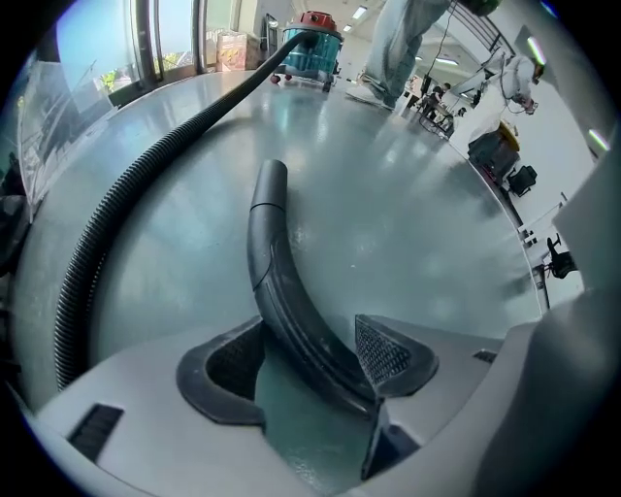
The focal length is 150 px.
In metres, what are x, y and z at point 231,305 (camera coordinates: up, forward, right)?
(-0.057, 0.126, -0.076)

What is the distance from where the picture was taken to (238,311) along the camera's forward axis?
0.128 m

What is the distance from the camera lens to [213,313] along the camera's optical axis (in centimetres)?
12.0

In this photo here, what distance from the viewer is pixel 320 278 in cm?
15.8

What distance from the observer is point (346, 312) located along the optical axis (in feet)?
0.481

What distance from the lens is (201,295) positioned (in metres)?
0.123

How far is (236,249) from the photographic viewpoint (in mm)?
151

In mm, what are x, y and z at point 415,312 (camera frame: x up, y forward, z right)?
(-85, 158, 137)

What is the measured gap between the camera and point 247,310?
0.428ft

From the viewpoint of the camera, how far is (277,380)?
0.104m

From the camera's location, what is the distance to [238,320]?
131mm

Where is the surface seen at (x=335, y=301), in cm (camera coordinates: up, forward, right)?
(-5.8, 14.9, 2.6)
